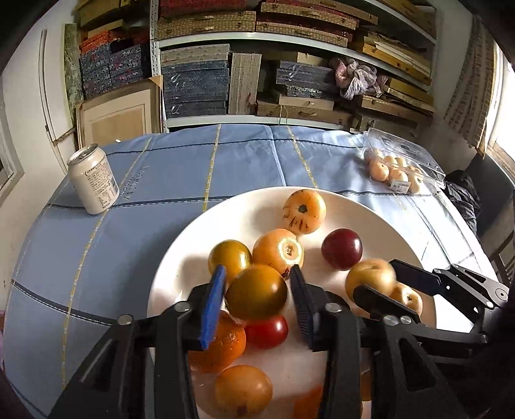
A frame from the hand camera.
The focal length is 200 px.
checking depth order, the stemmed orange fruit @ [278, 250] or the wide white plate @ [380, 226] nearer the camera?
The stemmed orange fruit is closer to the camera.
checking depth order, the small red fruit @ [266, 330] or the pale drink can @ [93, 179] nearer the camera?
The small red fruit is closer to the camera.
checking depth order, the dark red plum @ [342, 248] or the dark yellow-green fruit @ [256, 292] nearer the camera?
The dark yellow-green fruit is closer to the camera.
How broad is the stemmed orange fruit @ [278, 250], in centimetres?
4.1 centimetres or so.
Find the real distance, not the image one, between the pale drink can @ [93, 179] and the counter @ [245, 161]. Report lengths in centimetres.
It comes to 23.9 centimetres.
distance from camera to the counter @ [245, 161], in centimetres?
Around 32.3 centimetres.
